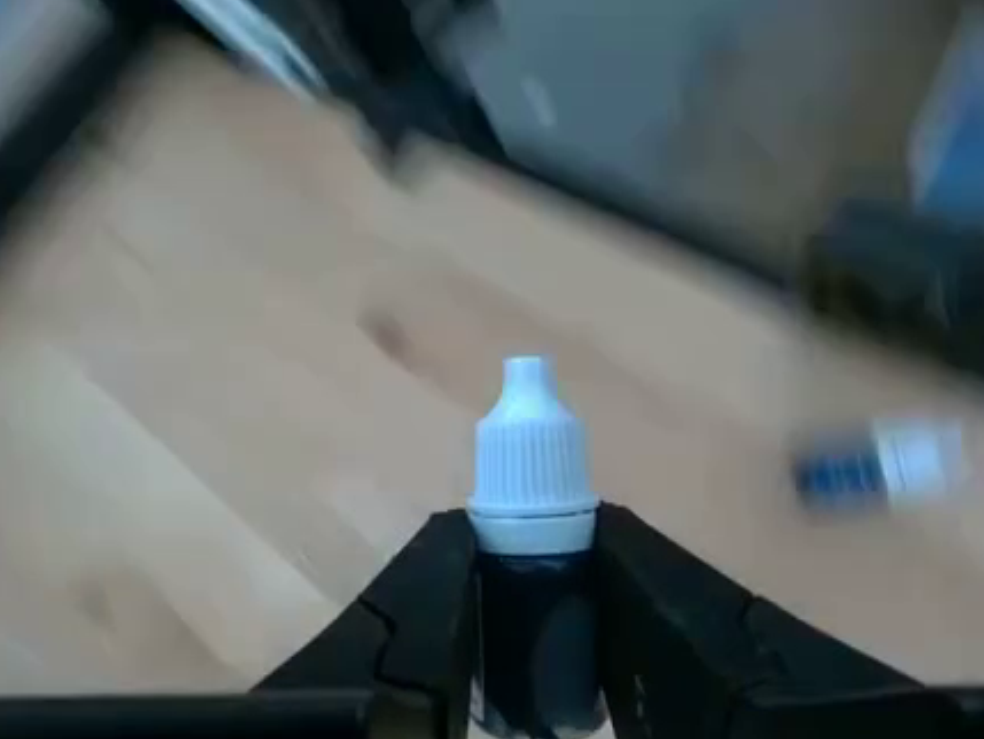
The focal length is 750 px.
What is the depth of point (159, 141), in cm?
40.2
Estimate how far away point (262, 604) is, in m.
0.287
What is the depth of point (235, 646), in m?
0.284
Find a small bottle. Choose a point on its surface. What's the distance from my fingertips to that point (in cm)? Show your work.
Where the fingertips would meet: at (522, 528), depth ~ 11.0 cm
Small bottle: at (530, 506), depth ~ 9.1 cm
Ahead = object depth - fingertip depth = 9.1 - 11.0 = -1.9 cm
Right of the fingertips ~ -0.1 cm
Down from the fingertips ~ -0.6 cm
Straight-line distance = sqrt(ahead**2 + right**2 + down**2) = sqrt((-1.9)**2 + (-0.1)**2 + (-0.6)**2) = 2.0 cm
